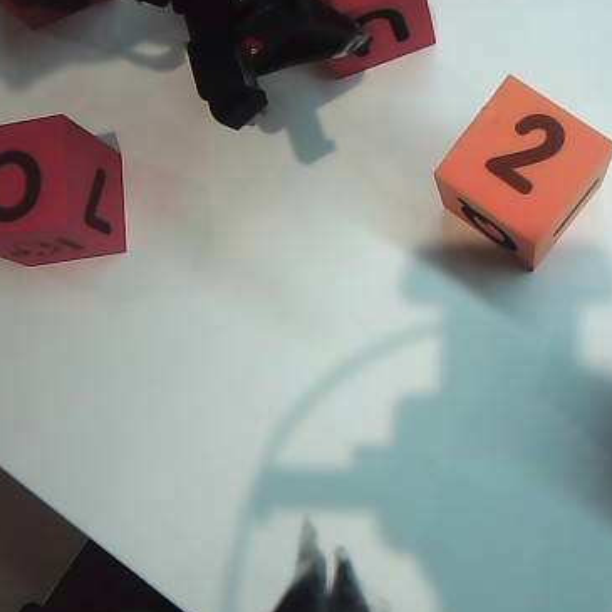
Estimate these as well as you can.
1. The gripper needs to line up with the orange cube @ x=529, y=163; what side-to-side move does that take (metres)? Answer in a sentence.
Compared with the fingertips, the orange cube @ x=529, y=163 sits off to the side by 0.055 m right.
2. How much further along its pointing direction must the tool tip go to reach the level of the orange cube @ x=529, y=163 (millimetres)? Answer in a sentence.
The approach depth from the fingertips to the orange cube @ x=529, y=163 is about 215 mm.
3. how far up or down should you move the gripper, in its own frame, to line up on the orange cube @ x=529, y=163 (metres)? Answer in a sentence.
The up/down offset of the orange cube @ x=529, y=163 from the tool axis, in the gripper's frame, is 0.033 m down.
